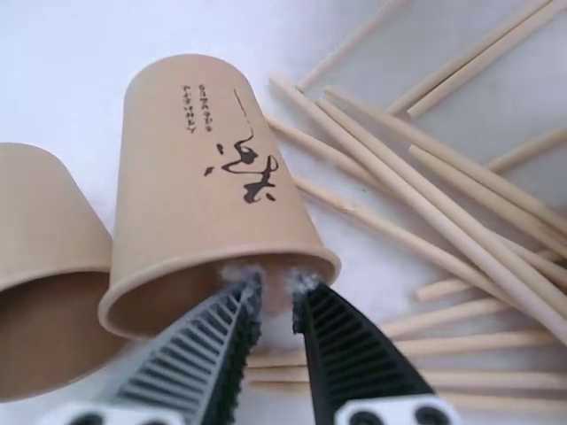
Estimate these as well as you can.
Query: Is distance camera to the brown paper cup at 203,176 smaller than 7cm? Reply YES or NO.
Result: NO.
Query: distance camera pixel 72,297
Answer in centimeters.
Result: Roughly 16.2cm from the viewpoint.
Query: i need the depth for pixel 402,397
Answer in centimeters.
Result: It's about 7.7cm away.
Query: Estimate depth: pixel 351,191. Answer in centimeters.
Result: The depth is 14.8cm.
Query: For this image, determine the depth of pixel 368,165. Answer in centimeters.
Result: It's roughly 14.2cm from the lens.
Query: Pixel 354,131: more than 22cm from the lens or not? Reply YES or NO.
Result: NO.
